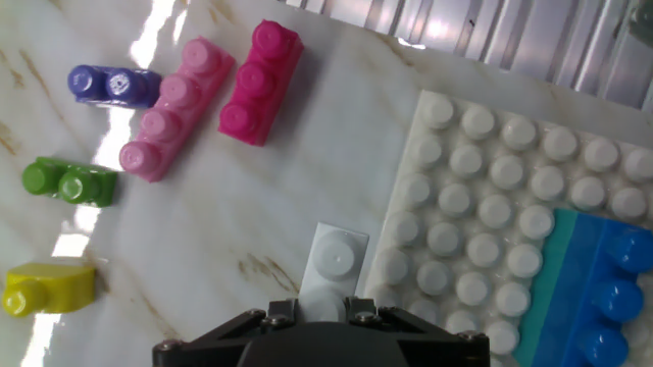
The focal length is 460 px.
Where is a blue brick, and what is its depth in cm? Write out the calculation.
Position in the image: (100, 85)
Endpoints: (112, 104), (115, 68)
Size in the image = √((115 − 112)² + (104 − 68)²) = 36 px
Real size ≈ 2.8 cm
Distance from the camera = focal length × real size ÷ size in the image = 460 × 2.8 ÷ 36 = 35.8 cm
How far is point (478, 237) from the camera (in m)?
0.358
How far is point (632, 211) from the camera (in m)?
0.351
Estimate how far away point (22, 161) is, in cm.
40.9
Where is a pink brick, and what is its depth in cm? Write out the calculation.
Position in the image: (263, 75)
Endpoints: (238, 138), (284, 27)
Size in the image = √((284 − 238)² + (138 − 27)²) = 120 px
Real size ≈ 9.0 cm
Distance from the camera = focal length × real size ÷ size in the image = 460 × 9.0 ÷ 120 = 34.5 cm
